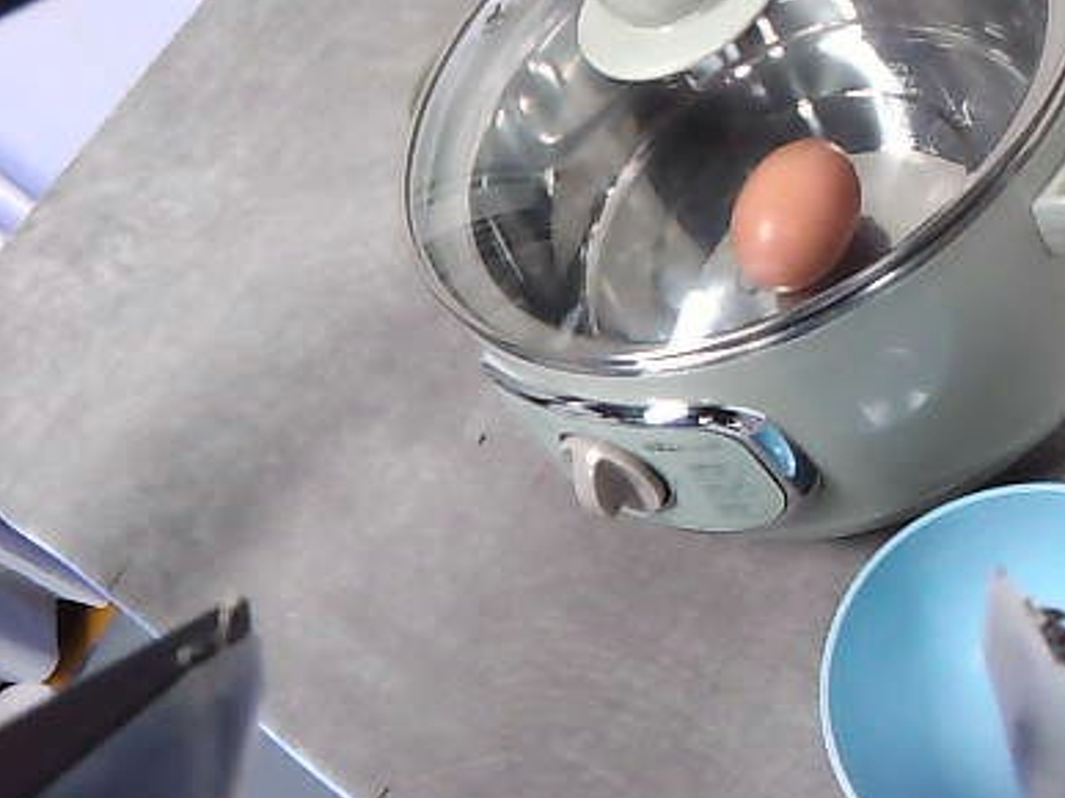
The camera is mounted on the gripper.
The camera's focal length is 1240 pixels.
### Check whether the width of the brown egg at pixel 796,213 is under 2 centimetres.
No

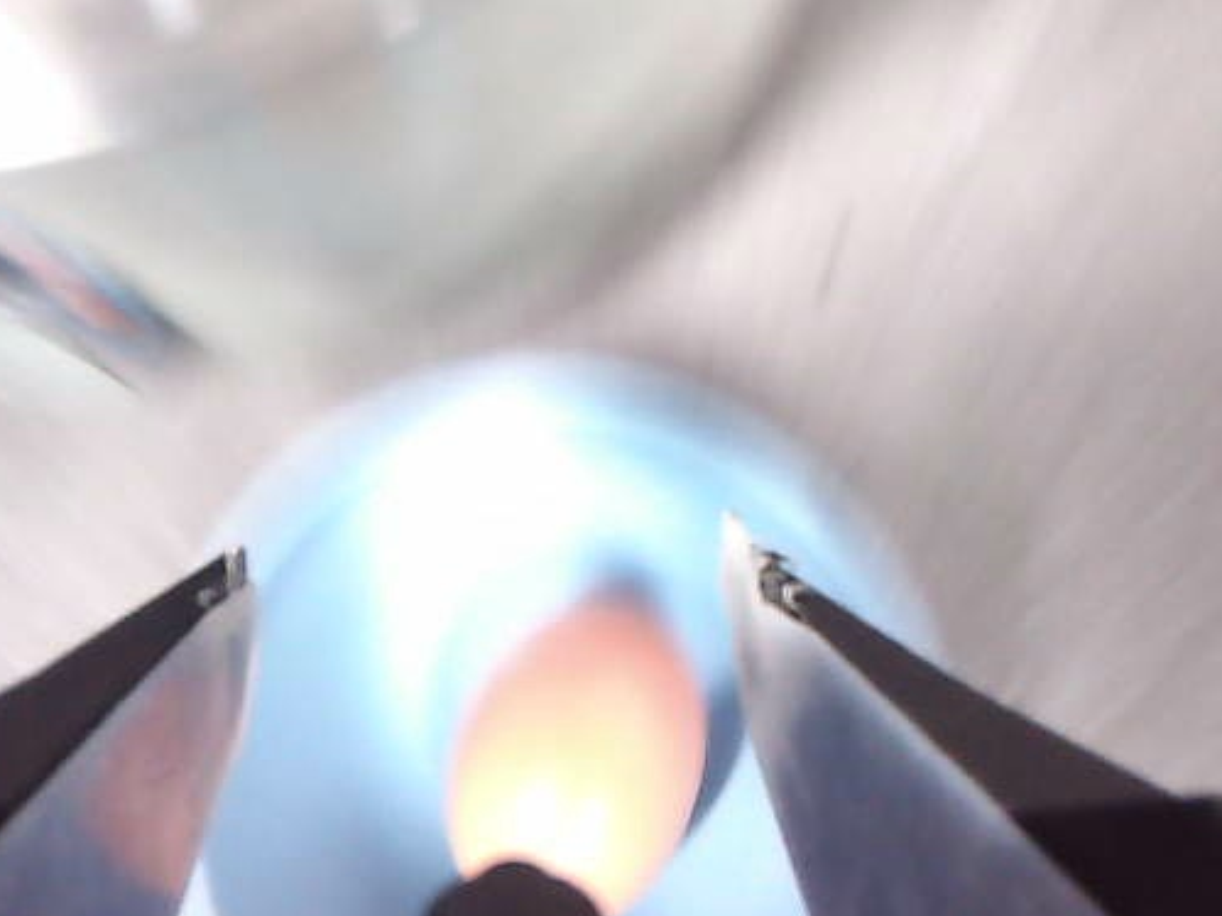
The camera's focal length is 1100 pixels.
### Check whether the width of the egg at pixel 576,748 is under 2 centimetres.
No

